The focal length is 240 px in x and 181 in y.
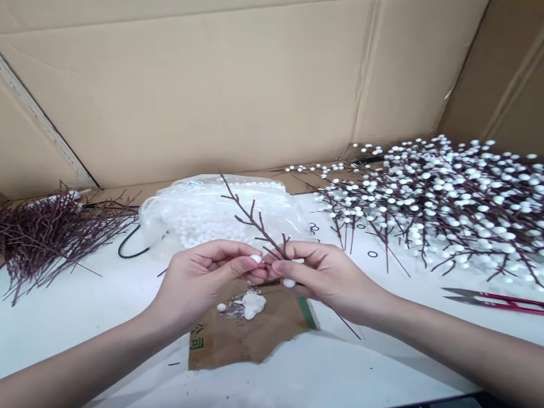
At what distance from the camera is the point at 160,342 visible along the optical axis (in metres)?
0.209

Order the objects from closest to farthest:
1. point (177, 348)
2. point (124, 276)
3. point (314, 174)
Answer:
point (177, 348), point (124, 276), point (314, 174)

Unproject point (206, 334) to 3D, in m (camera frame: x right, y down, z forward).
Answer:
(-0.076, 0.197, 0.290)

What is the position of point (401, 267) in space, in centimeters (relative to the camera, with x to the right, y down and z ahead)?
(17.8, 11.5, 37.0)

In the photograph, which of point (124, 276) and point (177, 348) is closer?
point (177, 348)

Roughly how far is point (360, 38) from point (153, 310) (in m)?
0.694

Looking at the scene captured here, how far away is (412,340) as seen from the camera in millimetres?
231

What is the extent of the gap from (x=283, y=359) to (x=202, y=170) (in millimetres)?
552

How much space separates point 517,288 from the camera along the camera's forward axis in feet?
1.116

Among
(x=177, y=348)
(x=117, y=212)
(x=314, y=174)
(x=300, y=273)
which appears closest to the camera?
(x=300, y=273)

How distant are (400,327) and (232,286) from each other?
0.191 metres

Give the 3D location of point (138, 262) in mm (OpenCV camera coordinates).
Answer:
(-220, 126, 391)

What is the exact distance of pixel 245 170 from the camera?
68.1cm

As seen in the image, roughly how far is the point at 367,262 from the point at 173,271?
27.9cm

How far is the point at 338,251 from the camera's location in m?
0.250

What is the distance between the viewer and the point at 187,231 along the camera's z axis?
17.23 inches

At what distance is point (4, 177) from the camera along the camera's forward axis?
51.2 centimetres

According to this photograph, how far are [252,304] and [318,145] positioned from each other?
52.4cm

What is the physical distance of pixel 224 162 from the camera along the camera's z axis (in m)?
0.646

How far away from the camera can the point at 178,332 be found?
8.33 inches

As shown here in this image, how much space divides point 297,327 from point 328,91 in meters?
0.598

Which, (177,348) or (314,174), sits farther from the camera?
(314,174)
